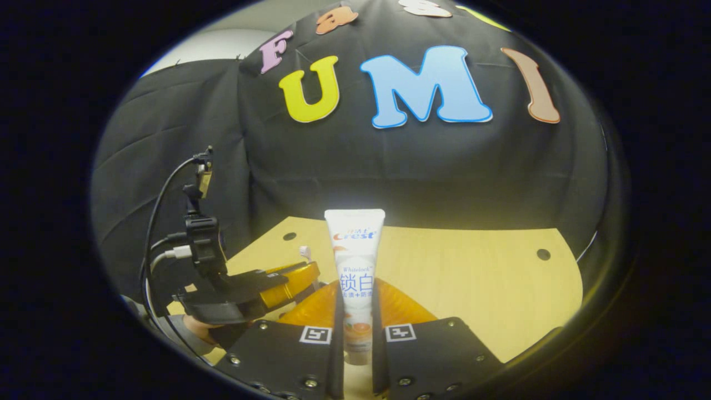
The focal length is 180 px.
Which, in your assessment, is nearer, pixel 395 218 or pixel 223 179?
pixel 395 218

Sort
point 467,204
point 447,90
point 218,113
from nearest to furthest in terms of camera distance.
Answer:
point 447,90 → point 467,204 → point 218,113

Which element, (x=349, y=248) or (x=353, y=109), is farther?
(x=353, y=109)

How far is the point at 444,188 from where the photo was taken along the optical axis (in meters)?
0.458

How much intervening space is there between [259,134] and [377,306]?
0.940 meters

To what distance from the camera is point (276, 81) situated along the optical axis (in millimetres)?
569

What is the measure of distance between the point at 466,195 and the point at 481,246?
16.3cm

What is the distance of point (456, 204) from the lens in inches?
17.92

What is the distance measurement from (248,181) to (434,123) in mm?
944

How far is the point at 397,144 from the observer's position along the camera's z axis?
479 mm

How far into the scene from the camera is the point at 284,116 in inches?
25.09

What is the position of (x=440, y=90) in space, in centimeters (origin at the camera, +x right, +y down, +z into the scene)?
(21.6, -32.8, 32.7)

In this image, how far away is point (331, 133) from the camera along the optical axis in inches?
22.62

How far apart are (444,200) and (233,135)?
3.506 feet

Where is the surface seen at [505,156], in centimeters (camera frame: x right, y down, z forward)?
(37.5, -13.7, 31.6)

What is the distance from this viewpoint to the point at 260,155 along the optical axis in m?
0.791

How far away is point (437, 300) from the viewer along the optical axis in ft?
0.886

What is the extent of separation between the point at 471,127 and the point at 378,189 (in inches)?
14.17

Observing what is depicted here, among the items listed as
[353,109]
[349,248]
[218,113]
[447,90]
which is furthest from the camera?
[218,113]

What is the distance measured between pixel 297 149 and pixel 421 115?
0.496 meters

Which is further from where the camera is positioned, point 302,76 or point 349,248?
point 302,76

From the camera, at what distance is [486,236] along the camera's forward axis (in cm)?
40.5

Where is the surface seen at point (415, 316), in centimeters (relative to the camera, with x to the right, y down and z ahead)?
(3.3, 7.0, 7.8)
